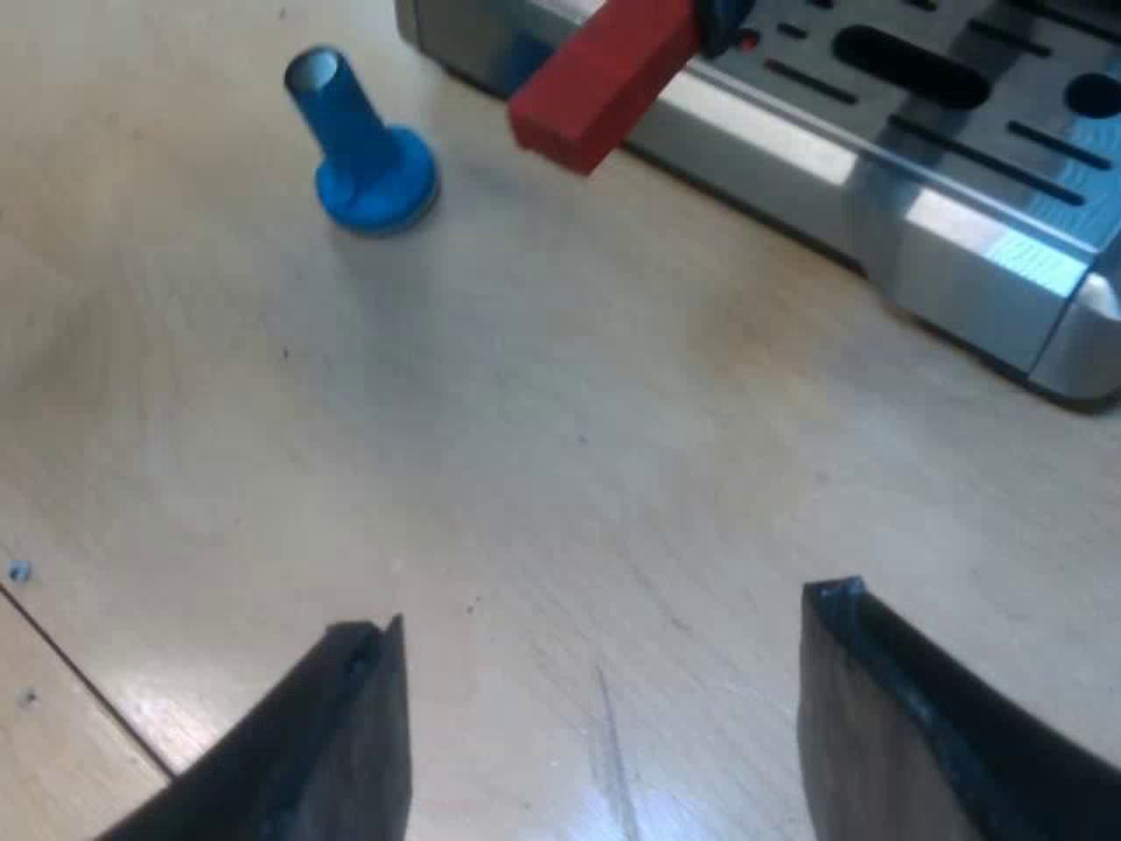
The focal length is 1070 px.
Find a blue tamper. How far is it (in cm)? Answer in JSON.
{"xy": [359, 149], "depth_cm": 41.8}
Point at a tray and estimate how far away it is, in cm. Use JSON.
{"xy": [946, 193], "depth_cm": 33.8}
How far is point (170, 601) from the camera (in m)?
0.39
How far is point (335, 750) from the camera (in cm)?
9.2
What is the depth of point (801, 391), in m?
0.38
